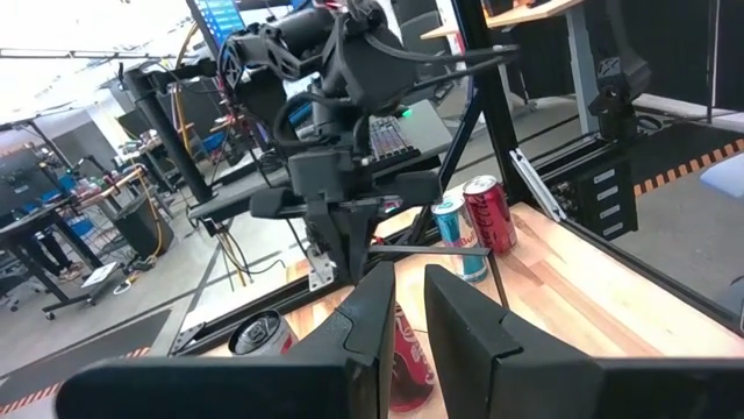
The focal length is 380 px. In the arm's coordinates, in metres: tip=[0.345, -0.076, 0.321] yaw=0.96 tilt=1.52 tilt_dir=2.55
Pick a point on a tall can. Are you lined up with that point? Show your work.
Tall can: at (445, 213)
Spot straight below the gripper: below the image
Offset right in the image ≈ 0.028 m
Offset up in the image ≈ 0.407 m
Image right, in the arm's axes = (cos(yaw), sin(yaw)) = (cos(0.96), sin(0.96)) = (0.574, 0.819)
Image up, in the arm's axes = (-sin(yaw), cos(yaw)) = (-0.819, 0.574)
Move = offset right × image right + offset up × image up = 0.028 × (0.574, 0.819) + 0.407 × (-0.819, 0.574) = (-0.317, 0.257) m
Goal = tip + move = (0.345, -0.076) + (-0.317, 0.257) = (0.028, 0.181) m
Length of the move = √((-0.317)² + 0.257²) = 0.408 m
Lined up (within 0.02 m)? 0.408 ≥ 0.02, so no
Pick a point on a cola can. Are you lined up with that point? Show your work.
Cola can: at (264, 336)
Spot straight below the gripper: below the image
Offset right in the image ≈ -0.170 m
Offset up in the image ≈ 0.178 m
Image right, in the arm's axes = (cos(yaw), sin(yaw)) = (cos(0.96), sin(0.96)) = (0.574, 0.819)
Image up, in the arm's axes = (-sin(yaw), cos(yaw)) = (-0.819, 0.574)
Move = offset right × image right + offset up × image up = -0.170 × (0.574, 0.819) + 0.178 × (-0.819, 0.574) = (-0.243, -0.037) m
Goal = tip + move = (0.345, -0.076) + (-0.243, -0.037) = (0.102, -0.113) m
Length of the move = √((-0.243)² + (-0.037)²) = 0.246 m
Lined up (within 0.02 m)? 0.246 ≥ 0.02, so no
